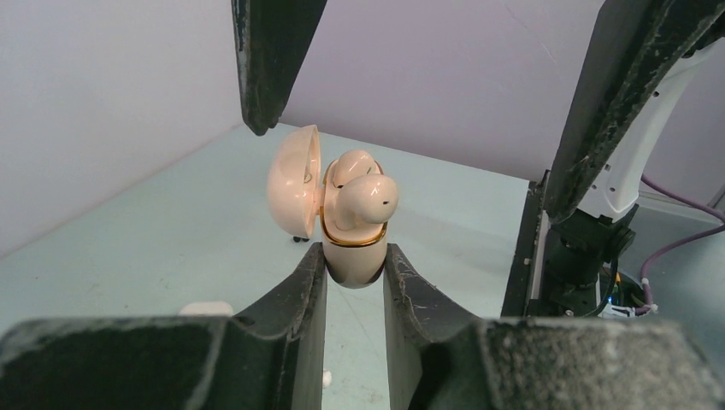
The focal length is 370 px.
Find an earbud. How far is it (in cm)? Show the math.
Pixel: (366, 205)
Edges: (335, 207), (397, 193)
Size in the image = √((397 − 335)² + (207 − 193)²) = 64 px
Real size ≈ 1.9 cm
Depth = focal length × real size ÷ size in the image = 370 × 1.9 ÷ 64 = 11.0 cm
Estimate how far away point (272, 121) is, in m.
0.120
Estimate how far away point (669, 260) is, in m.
0.567
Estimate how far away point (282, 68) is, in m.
0.116
